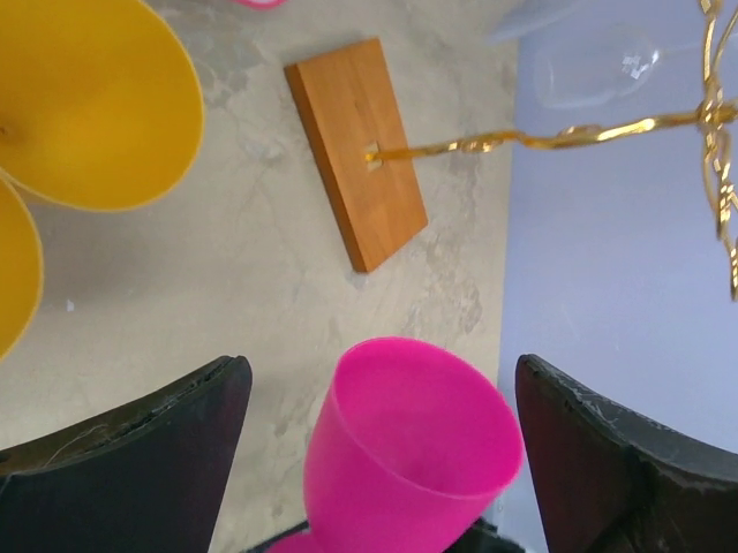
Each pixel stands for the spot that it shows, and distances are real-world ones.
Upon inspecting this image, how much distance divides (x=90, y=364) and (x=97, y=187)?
170mm

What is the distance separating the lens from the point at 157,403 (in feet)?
0.34

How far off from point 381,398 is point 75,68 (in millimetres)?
204

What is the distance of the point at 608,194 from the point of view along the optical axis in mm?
713

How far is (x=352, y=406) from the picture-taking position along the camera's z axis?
0.23 meters

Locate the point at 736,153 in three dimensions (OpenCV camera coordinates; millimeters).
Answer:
(478, -160, 606)

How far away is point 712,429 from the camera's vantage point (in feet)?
2.05

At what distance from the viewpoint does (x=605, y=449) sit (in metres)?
0.08

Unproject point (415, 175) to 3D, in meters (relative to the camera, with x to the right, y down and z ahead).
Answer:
(0.058, -0.122, 0.602)

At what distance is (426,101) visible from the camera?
1.984 feet

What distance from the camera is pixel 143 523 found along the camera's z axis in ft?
0.29

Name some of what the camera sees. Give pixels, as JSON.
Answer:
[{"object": "pink glass", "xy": [406, 451]}]

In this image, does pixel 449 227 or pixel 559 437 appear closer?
pixel 559 437

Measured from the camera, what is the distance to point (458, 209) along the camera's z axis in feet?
2.22

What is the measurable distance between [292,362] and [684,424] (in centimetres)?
54.9

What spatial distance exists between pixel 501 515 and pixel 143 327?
2.373ft

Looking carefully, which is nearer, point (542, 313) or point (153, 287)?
point (153, 287)

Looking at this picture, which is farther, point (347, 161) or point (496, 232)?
point (496, 232)
